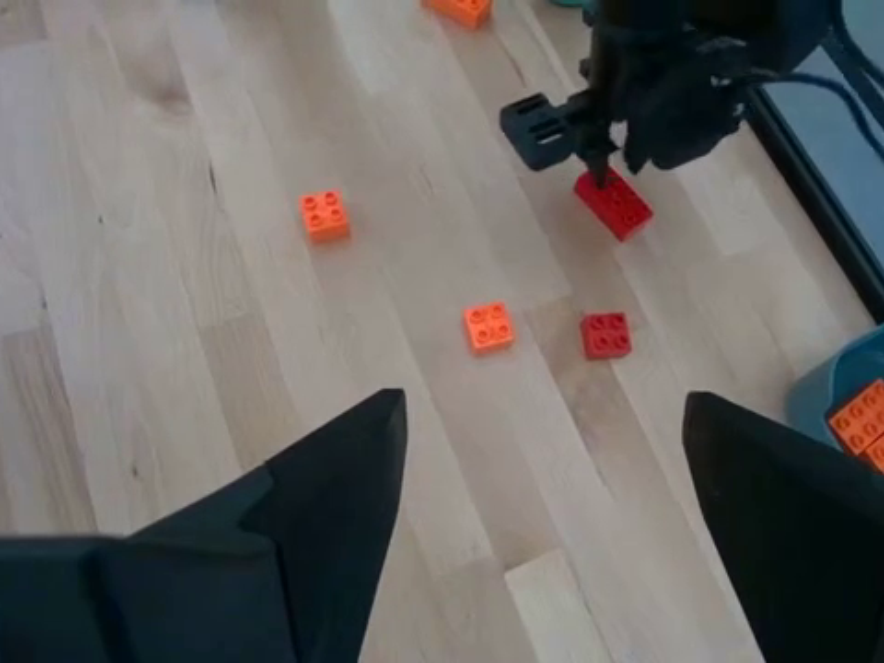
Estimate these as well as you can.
Q1. Give the horizontal offset in the image from the fingertips to the orange block at column 487, row 319. Give it in millimetres.
A1. left 11 mm

Q2. How far the fingers are from the red block at column 603, row 328, in millimetres?
A2. 363 mm

Q3. camera to the orange block at column 487, row 319 distance pls
Give it in millimetres.
A3. 451 mm

